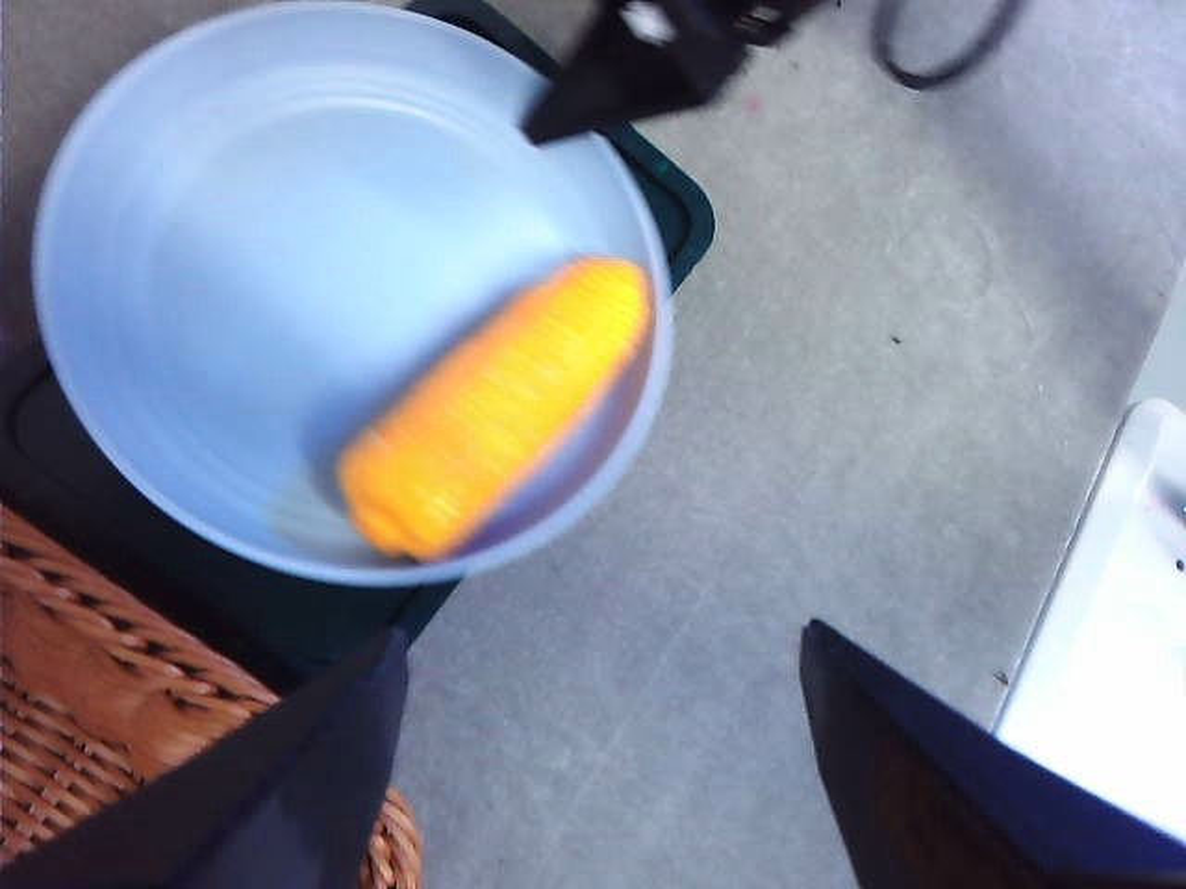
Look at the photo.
1. Taking the wicker basket seen at (113,695) as the fixed target, in which direction, right or left, must the corn travel within the frame?
Left
2. Would moving the plate seen at (299,199) left or right bring it to the horizontal centre of the image?
Right
3. If the robot picked up the wicker basket seen at (113,695) and carried it over to the corn, would it move up or down in the image?
Up
4. is a 3 centimeters opening between the fingers wide enough for the corn? Return a boolean.
False
5. To get to the plate seen at (299,199), what vertical direction in the photo does the wicker basket seen at (113,695) need to move in?
Up
